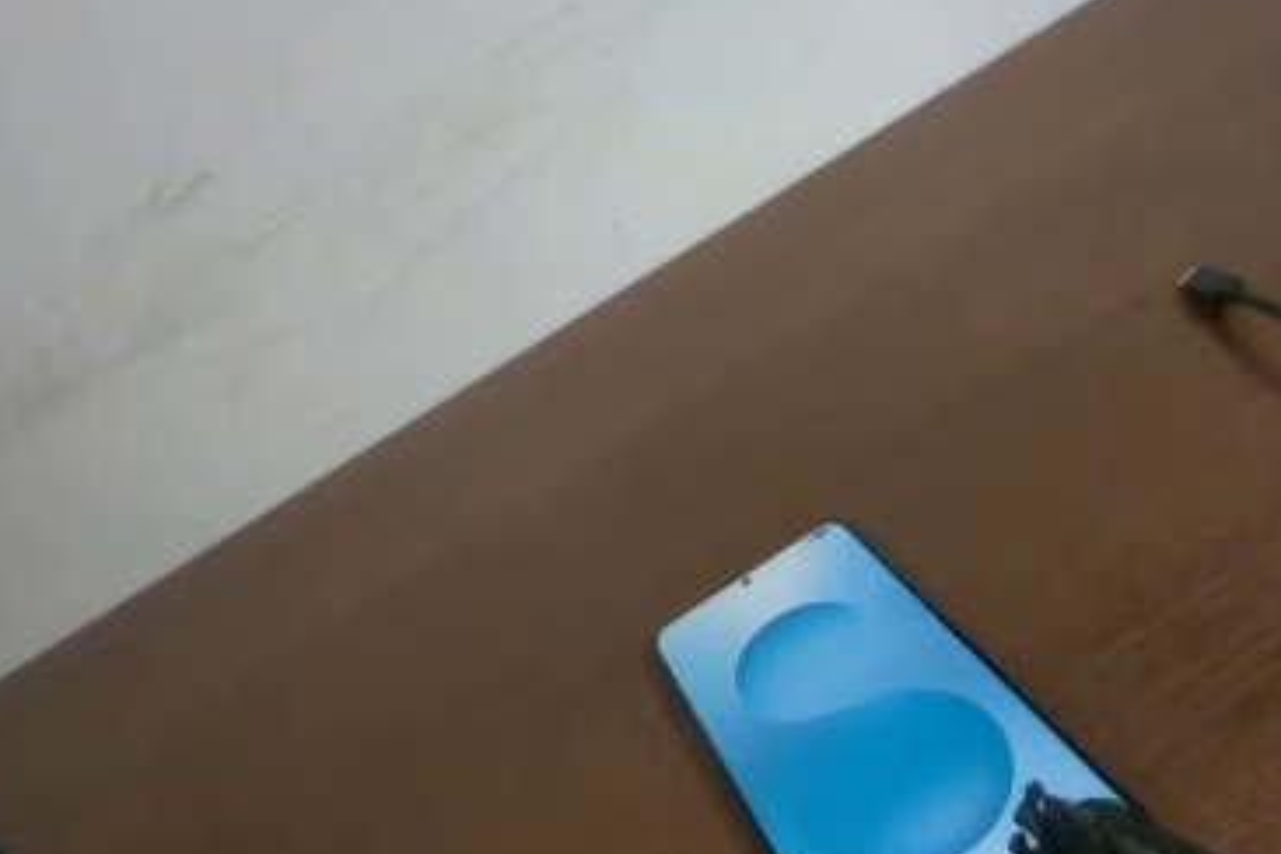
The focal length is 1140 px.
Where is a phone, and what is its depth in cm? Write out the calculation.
Location: (873, 729)
Edges: (770, 847), (1020, 693)
Size in pixels = √((1020 - 770)² + (847 - 693)²) = 294 px
Actual size ≈ 7.4 cm
Depth = focal length × actual size / size in pixels = 1140 × 7.4 / 294 = 28.7 cm
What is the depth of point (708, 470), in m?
0.455
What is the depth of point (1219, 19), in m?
0.532
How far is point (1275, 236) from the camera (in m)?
0.388
